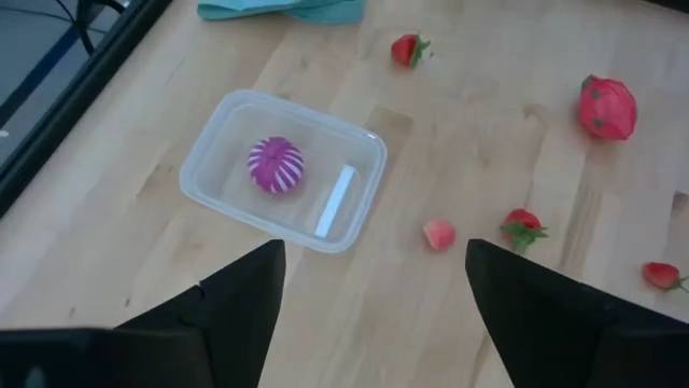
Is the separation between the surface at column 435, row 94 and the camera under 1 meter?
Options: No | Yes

Yes

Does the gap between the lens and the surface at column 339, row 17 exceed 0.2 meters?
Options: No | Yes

Yes

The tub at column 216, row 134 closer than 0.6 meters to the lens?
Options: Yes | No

Yes

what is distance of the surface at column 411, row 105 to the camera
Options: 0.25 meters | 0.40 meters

0.40 meters

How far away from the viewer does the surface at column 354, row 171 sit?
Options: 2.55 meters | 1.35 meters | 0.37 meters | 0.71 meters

0.37 meters

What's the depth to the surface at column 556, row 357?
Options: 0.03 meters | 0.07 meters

0.07 meters

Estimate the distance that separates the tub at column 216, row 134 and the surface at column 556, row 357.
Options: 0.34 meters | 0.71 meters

0.34 meters

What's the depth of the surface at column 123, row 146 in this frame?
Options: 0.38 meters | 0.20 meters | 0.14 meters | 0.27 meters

0.38 meters

